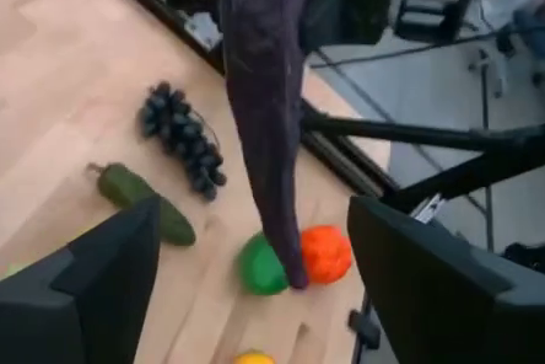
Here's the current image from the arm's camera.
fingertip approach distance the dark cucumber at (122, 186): 11 in
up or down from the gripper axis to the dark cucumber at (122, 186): down
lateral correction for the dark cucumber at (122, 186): left
